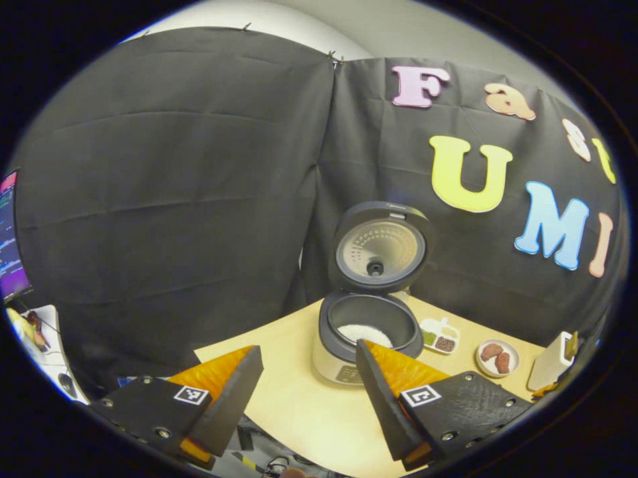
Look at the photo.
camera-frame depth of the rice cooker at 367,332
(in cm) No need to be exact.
53 centimeters

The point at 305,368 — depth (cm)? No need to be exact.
44 centimeters

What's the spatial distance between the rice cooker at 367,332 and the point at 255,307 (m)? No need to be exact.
0.70 meters

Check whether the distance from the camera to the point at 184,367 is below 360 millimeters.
no

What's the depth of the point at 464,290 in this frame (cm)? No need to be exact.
72 centimeters

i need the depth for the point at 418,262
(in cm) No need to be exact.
50 centimeters

